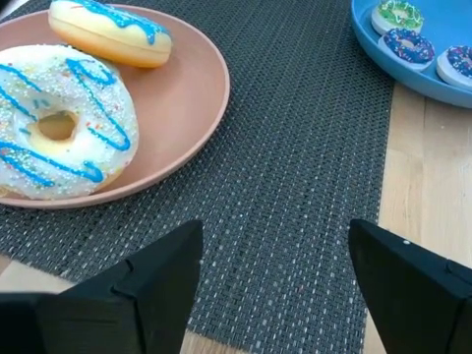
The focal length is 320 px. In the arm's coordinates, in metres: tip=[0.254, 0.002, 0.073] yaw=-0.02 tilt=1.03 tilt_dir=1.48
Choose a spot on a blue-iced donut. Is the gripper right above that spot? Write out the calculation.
Blue-iced donut: at (406, 45)
Going straight down, the gripper lands at: (255, 300)
Gap right in the picture ≈ 0.125 m
Gap up in the picture ≈ 0.204 m
Picture right, in the arm's axes = (cos(yaw), sin(yaw)) = (cos(-0.02), sin(-0.02)) = (1.000, -0.020)
Picture up, in the arm's axes = (-sin(yaw), cos(yaw)) = (0.020, 1.000)
Move = gap right · picture right + gap up · picture up = 0.125 · (1.000, -0.020) + 0.204 · (0.020, 1.000) = (0.129, 0.201) m
Goal = tip + move = (0.254, 0.002) + (0.129, 0.201) = (0.383, 0.203) m
Distance to move = √(0.129² + 0.201²) = 0.239 m
Lined up (within 0.02 m)? 0.239 ≥ 0.02, so no
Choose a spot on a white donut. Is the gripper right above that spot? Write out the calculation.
White donut: at (41, 92)
Going straight down, the gripper lands at: (255, 300)
Gap right in the picture ≈ -0.110 m
Gap up in the picture ≈ 0.074 m
Picture right, in the arm's axes = (cos(yaw), sin(yaw)) = (cos(-0.02), sin(-0.02)) = (1.000, -0.020)
Picture up, in the arm's axes = (-sin(yaw), cos(yaw)) = (0.020, 1.000)
Move = gap right · picture right + gap up · picture up = -0.110 · (1.000, -0.020) + 0.074 · (0.020, 1.000) = (-0.109, 0.076) m
Goal = tip + move = (0.254, 0.002) + (-0.109, 0.076) = (0.145, 0.078) m
Distance to move = √((-0.109)² + 0.076²) = 0.133 m
Lined up (within 0.02 m)? 0.133 ≥ 0.02, so no
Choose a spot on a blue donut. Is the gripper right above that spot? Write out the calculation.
Blue donut: at (471, 62)
Going straight down, the gripper lands at: (255, 300)
Gap right in the picture ≈ 0.180 m
Gap up in the picture ≈ 0.192 m
Picture right, in the arm's axes = (cos(yaw), sin(yaw)) = (cos(-0.02), sin(-0.02)) = (1.000, -0.020)
Picture up, in the arm's axes = (-sin(yaw), cos(yaw)) = (0.020, 1.000)
Move = gap right · picture right + gap up · picture up = 0.180 · (1.000, -0.020) + 0.192 · (0.020, 1.000) = (0.184, 0.188) m
Goal = tip + move = (0.254, 0.002) + (0.184, 0.188) = (0.438, 0.190) m
Distance to move = √(0.184² + 0.188²) = 0.263 m
Lined up (within 0.02 m)? 0.263 ≥ 0.02, so no
